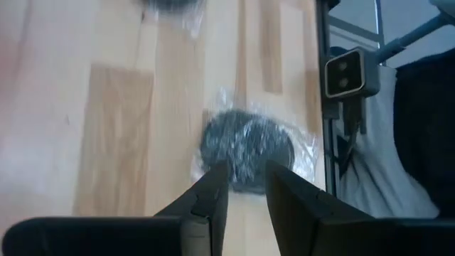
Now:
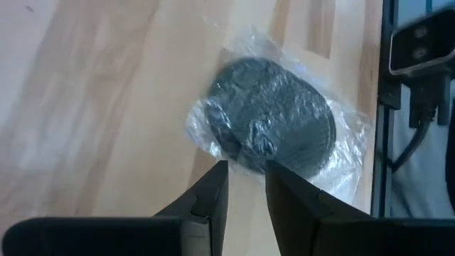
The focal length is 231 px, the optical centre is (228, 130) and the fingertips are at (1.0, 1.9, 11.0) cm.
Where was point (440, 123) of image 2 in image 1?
[362, 132]
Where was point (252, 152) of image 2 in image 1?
[237, 184]
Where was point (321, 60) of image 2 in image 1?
[276, 98]
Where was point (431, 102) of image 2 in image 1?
[355, 116]
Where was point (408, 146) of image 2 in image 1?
[346, 147]
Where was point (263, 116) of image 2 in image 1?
[241, 155]
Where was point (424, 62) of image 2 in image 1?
[347, 90]
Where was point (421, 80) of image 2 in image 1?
[348, 101]
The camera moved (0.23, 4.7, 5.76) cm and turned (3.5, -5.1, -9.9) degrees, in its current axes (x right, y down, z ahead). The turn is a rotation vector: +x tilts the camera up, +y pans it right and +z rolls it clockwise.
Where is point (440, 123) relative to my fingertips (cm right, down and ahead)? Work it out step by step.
Match in image 1: (362, 132)
Lens distortion: small
Corrected for the turn = (362, 132) rotated by (-3.5, 5.1, 9.9) degrees = (388, 173)
Shift in x = 388 - 440 = -52 px
Pixels from centre = 388 - 228 = 160 px
Depth = (focal length × move right - pixels from centre × move ahead) / shift = (231 × 0.23 - 160 × 5.76) / (-52) = (53.13 - 921.6) / (-52) = -868.47 / (-52) = 16.7 cm
Right of the camera ≈ 15.5 cm
Down from the camera ≈ -0.5 cm
Offset = (right, down, depth) - fingertips = (15.5, -0.5, 16.7) - (1.0, 1.9, 11.0) = (14.5, -2.4, 5.7) cm
If I closed now, would that point be between the fingertips? no
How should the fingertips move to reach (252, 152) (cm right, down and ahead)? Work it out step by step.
Match in image 1: (237, 184)
Lens distortion: small
Corrected for the turn = (237, 184) rotated by (-3.5, 5.1, 9.9) degrees = (247, 202)
Shift in y = 202 - 152 = 50 px
Pixels from centre = 202 - 130 = 72 px
Depth = (focal length × move down - pixels from centre × move ahead) / shift = (231 × 4.7 - 72 × 5.76) / 50 = (1085.7 - 414.72) / 50 = 670.98 / 50 = 13.4 cm
Right of the camera = (x - centre x) × depth / focal length = (252 - 228) × 13.4 / 231 = 1.4 cm
Down from the camera = (y - centre y) × depth / focal length = (152 - 130) × 13.4 / 231 = 1.3 cm
Offset = (right, down, depth) - fingertips = (1.4, 1.3, 13.4) - (1.0, 1.9, 11.0) = (0.4, -0.6, 2.4) cm
If I closed now, would that point be between the fingertips? no
